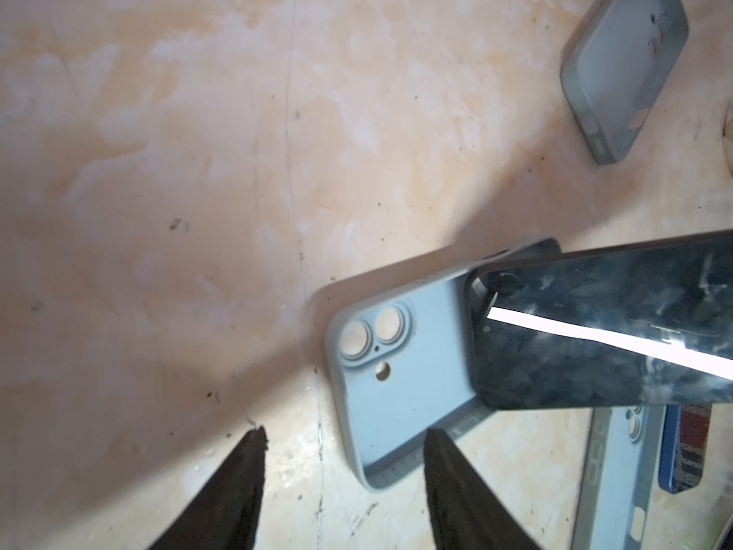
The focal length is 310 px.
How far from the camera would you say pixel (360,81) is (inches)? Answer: 5.0 in
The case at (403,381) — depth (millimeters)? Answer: 143 mm
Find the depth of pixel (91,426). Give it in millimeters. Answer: 87 mm
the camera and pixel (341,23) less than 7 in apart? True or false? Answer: True
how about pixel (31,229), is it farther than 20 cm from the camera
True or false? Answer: False
